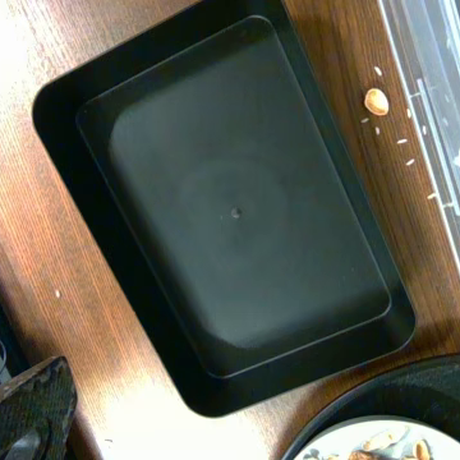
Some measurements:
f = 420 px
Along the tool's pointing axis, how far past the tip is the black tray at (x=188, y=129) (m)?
0.245 m.
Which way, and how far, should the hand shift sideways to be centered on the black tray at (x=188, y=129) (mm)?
Left 68 mm.
